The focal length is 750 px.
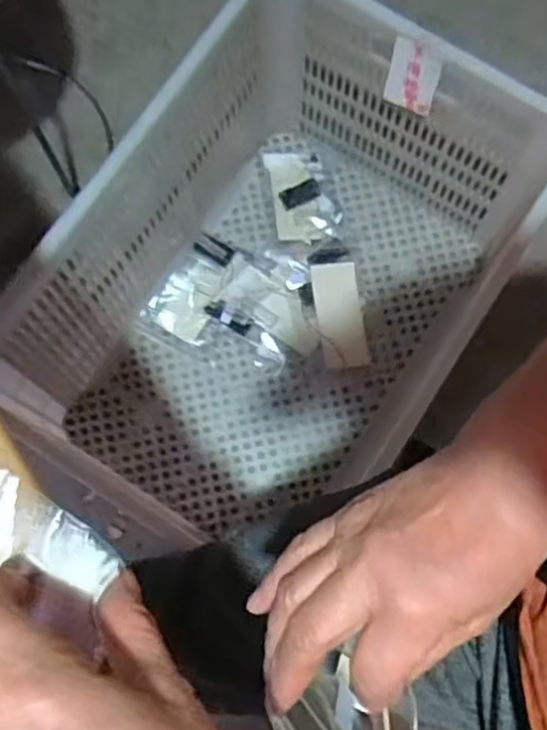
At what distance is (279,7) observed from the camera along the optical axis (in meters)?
0.953

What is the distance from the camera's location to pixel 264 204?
1.146m

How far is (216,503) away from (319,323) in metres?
0.297

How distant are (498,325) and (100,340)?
592mm

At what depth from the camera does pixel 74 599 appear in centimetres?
27.6

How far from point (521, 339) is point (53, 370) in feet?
2.285

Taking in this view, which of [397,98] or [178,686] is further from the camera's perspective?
[397,98]

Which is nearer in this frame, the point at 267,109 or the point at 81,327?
the point at 81,327

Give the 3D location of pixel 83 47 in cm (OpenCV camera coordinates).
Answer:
(-31.2, -52.2, 126.8)

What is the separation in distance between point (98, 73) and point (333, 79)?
44.5cm

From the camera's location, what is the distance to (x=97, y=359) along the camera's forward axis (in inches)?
40.84

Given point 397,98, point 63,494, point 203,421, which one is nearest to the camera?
point 63,494

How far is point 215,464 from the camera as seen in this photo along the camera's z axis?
41.01 inches

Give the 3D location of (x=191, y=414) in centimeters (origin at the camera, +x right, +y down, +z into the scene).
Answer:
(-11.7, 7.1, 106.3)

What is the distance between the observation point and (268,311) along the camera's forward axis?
1.092 metres

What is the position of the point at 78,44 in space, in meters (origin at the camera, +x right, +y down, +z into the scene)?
(-0.319, -0.525, 1.264)

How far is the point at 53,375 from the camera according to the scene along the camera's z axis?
37.40 inches

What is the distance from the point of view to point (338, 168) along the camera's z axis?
1173mm

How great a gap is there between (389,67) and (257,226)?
31.3 cm

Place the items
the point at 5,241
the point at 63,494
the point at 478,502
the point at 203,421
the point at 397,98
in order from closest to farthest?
the point at 478,502 < the point at 63,494 < the point at 397,98 < the point at 203,421 < the point at 5,241

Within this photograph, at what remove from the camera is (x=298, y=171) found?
3.805 ft

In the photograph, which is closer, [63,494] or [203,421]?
[63,494]

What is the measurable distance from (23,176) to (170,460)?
483mm
